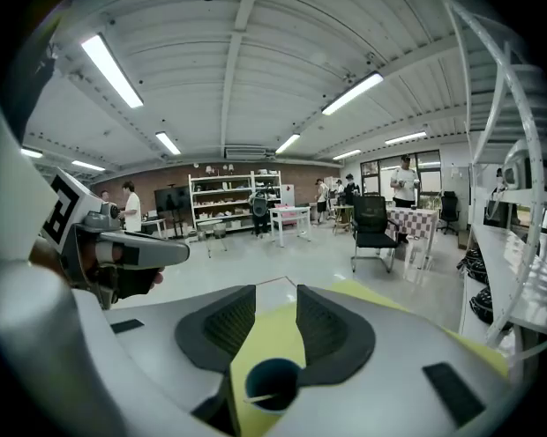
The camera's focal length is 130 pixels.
Check the photo: how much farther is the spot at pixel (x=281, y=172) than the spot at pixel (x=185, y=157)?
(A) 7.9 ft (B) 4.1 ft (C) 2.1 ft (D) 1.1 ft
-> B
closest to cam between the spot at pixel (x=390, y=295) and the spot at pixel (x=228, y=151)?
(A) the spot at pixel (x=390, y=295) (B) the spot at pixel (x=228, y=151)
-> A
Quick one: depth of the spot at pixel (x=206, y=255)?
(A) 8.1 ft (B) 4.9 ft (C) 2.9 ft
-> A
Along the viewing direction, how far away is the spot at pixel (x=382, y=212)?
(A) 4.9 ft (B) 3.2 ft
-> A
Checking: how far is the spot at pixel (x=352, y=138) from my camera right now?
(A) 11.4 ft (B) 59.3 ft (C) 34.2 ft (D) 19.7 ft
-> A
